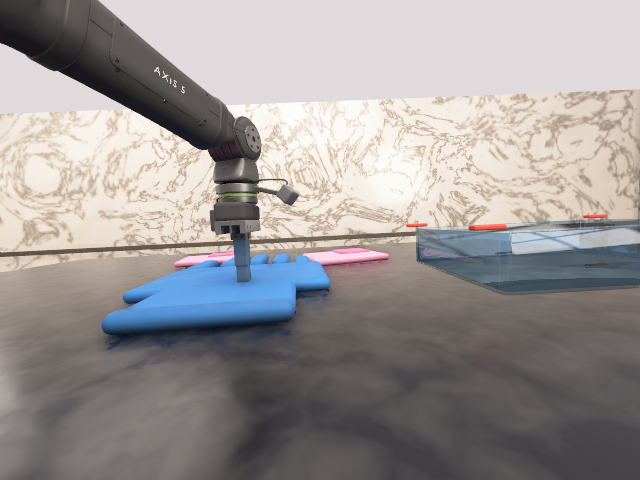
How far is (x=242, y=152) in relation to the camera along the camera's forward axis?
0.409 meters

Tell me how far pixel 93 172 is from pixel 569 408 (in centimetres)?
215.4

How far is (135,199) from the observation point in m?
1.605

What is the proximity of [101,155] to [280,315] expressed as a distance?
1904 millimetres

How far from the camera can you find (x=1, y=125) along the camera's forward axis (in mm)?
1555

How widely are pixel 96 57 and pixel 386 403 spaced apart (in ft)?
1.184

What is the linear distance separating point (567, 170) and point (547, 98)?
0.469 metres

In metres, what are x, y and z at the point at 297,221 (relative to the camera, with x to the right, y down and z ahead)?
(-0.141, -0.116, 1.641)

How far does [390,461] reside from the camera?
0.127 metres

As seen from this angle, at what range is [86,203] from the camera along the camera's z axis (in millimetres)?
1599

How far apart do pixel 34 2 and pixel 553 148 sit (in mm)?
2269

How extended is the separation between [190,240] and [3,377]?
4.967ft

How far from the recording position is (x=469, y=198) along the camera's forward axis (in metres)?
1.661

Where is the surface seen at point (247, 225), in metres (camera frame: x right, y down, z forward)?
(-0.111, -0.022, 0.401)

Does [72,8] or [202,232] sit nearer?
[72,8]

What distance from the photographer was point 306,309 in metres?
0.356

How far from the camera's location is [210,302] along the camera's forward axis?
13.22 inches

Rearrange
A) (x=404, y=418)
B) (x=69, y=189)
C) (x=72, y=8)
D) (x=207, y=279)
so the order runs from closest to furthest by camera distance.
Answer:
1. (x=404, y=418)
2. (x=72, y=8)
3. (x=207, y=279)
4. (x=69, y=189)

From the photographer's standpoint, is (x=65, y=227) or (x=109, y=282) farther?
(x=65, y=227)

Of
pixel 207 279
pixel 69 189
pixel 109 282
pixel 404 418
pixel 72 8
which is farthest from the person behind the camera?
pixel 69 189

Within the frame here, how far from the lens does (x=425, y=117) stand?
161.9 cm

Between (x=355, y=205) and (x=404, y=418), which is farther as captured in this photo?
(x=355, y=205)

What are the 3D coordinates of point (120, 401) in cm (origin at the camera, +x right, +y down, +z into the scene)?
(-13.9, 11.3, 18.3)
